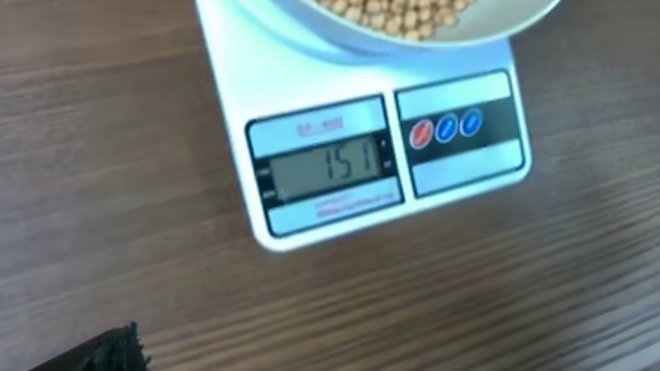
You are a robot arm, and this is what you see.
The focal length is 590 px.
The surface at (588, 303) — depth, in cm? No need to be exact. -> The depth is 33 centimeters.
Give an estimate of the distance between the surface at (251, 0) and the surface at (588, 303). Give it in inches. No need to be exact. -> Approximately 10 inches.
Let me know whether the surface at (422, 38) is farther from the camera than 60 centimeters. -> Nope
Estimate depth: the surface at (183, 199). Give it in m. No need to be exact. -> Roughly 0.28 meters.
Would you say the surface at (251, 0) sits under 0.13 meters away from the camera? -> Nope
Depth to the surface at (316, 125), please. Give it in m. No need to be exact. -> Estimated at 0.28 meters.
